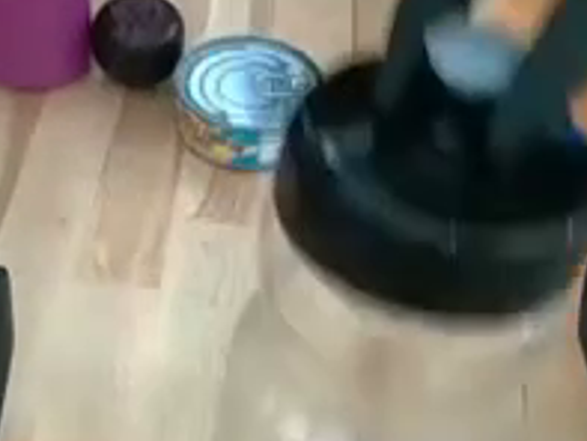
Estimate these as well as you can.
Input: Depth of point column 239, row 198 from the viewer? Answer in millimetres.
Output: 528 mm.
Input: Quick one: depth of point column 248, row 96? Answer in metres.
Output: 0.537 m.
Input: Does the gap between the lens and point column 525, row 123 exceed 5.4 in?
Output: Yes.
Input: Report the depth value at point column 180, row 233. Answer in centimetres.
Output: 50.6 cm.
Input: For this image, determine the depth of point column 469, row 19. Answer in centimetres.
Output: 19.1 cm.
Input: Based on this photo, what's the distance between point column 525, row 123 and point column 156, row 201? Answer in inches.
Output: 14.1 in.
